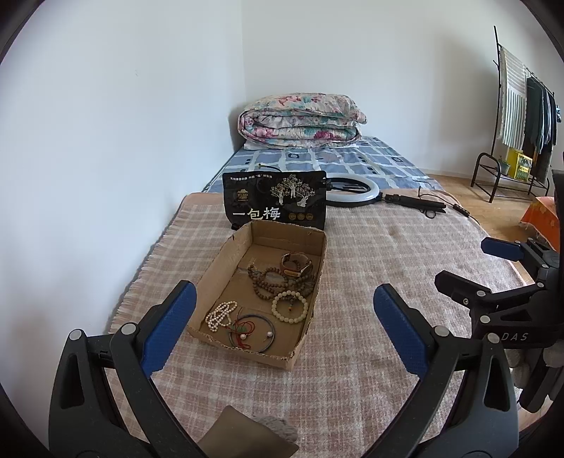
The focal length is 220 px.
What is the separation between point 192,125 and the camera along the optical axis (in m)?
0.69

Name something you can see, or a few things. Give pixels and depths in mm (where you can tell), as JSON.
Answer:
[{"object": "black printed bag", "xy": [275, 204], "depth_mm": 497}, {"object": "brown wooden bead strand", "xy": [279, 282]}, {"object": "folded floral quilt", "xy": [300, 120], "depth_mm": 1136}, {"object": "clothes rack", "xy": [522, 106]}, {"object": "wooden bangle", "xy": [296, 264]}, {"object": "open cardboard box", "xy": [219, 268], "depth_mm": 361}]

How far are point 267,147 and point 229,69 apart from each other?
547 mm

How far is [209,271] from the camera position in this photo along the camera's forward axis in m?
0.34

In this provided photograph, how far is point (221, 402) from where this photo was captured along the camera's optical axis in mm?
204

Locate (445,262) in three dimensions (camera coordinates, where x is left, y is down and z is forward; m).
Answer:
(-0.368, 0.093, 0.384)

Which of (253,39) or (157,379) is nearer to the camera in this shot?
(157,379)

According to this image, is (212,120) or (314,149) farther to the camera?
(314,149)

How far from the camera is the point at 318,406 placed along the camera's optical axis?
0.20m

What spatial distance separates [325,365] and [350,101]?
1236mm

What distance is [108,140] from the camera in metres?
0.31

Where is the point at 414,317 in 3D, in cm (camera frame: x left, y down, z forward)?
(-5.3, 3.9, 7.0)

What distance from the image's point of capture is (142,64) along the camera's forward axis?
1.137ft

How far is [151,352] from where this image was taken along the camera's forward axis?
60 millimetres

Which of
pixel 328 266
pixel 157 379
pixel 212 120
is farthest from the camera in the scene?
pixel 212 120

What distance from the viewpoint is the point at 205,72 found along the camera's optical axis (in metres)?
0.72

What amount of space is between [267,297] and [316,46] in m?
1.71

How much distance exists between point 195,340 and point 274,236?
26.0cm
